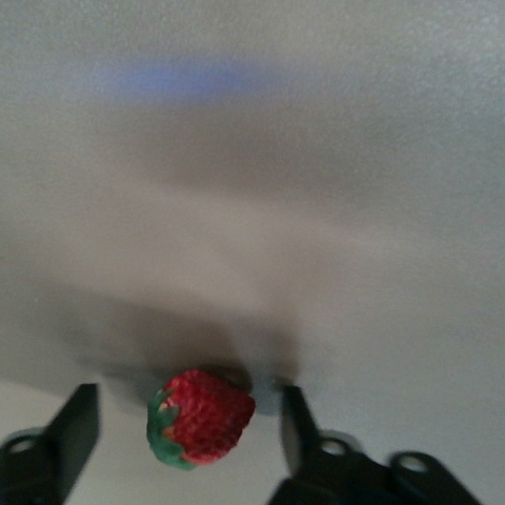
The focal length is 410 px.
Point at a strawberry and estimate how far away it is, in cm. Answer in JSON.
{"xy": [200, 415], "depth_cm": 13.3}
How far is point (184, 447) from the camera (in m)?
0.130
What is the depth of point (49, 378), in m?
0.159
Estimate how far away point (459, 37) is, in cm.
9.5
